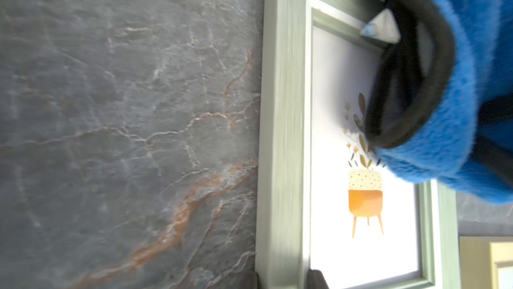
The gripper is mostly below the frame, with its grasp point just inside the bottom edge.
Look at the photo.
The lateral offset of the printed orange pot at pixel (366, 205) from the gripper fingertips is 6.0 cm to the right.
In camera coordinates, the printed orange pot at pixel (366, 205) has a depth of 12.8 cm.
